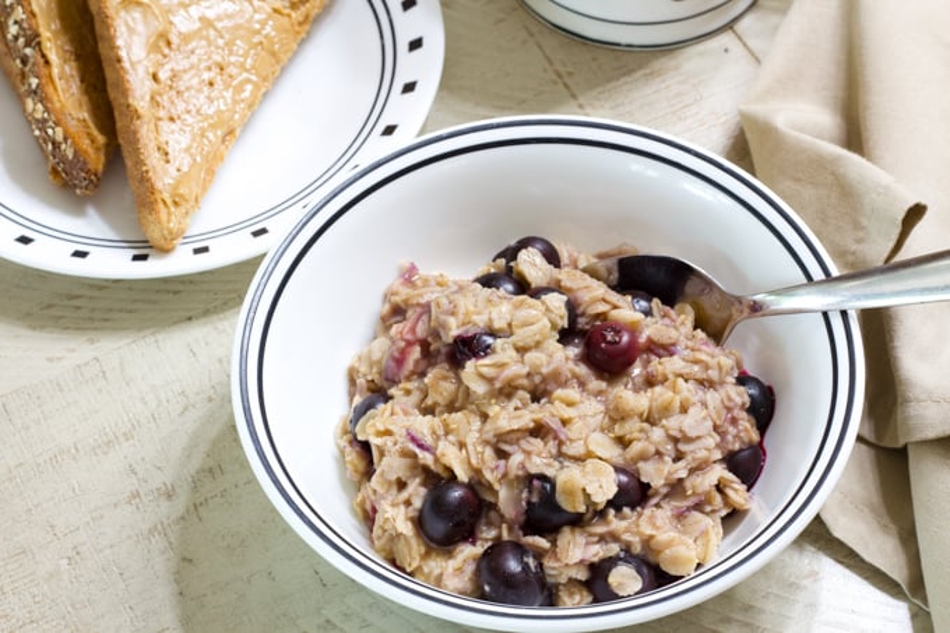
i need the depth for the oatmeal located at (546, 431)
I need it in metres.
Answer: Approximately 0.404 m.
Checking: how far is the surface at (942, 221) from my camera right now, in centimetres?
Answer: Approximately 49.5 cm.
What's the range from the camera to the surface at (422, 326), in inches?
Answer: Approximately 17.1 in.
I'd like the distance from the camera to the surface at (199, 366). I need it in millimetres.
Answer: Approximately 494 mm.
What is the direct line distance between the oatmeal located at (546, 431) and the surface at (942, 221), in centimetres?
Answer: Approximately 16.8 cm.
